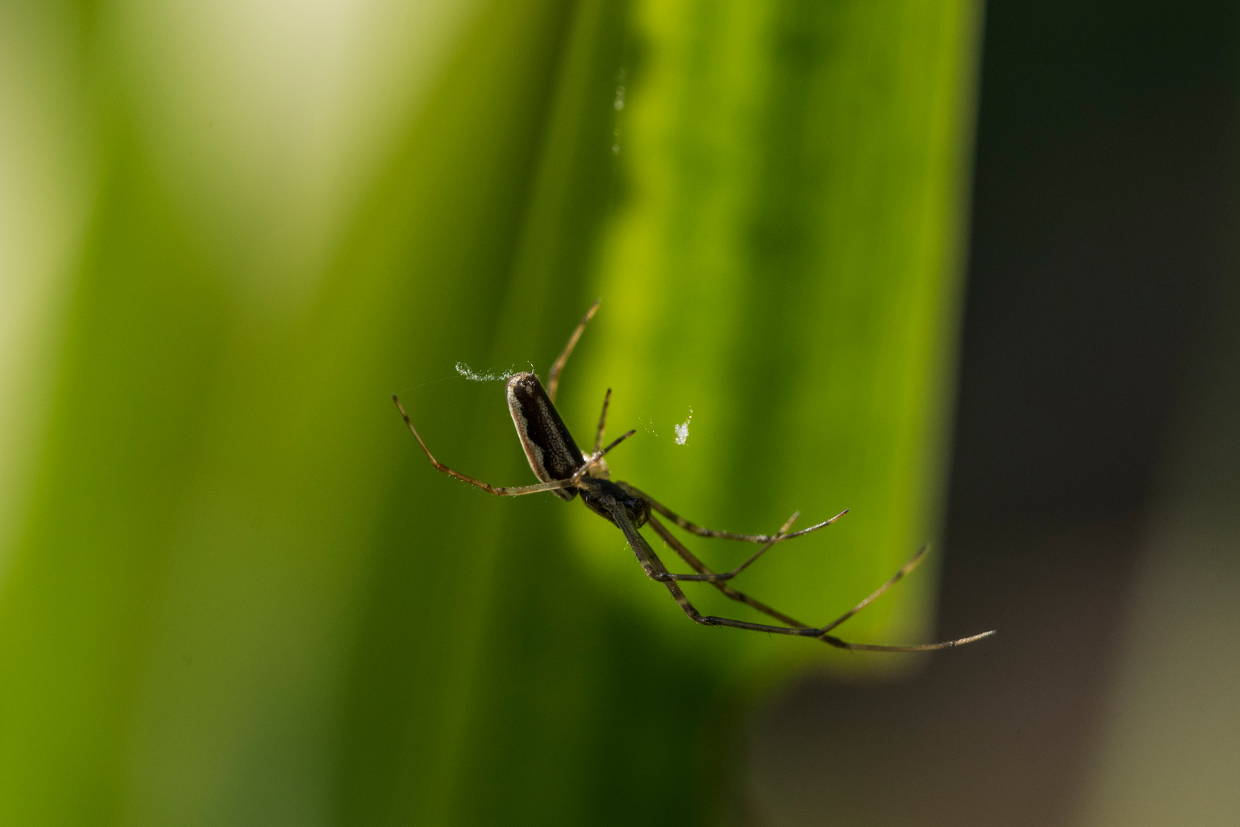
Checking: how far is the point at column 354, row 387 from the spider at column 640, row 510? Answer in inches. about 0.5 inches
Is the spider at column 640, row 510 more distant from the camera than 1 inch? yes
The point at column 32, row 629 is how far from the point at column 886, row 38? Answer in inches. about 1.4 inches
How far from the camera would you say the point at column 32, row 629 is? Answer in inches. about 1.7 inches
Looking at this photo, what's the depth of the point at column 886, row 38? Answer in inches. about 1.7 inches
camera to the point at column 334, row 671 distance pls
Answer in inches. about 1.8 inches
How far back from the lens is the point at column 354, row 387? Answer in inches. about 1.8 inches
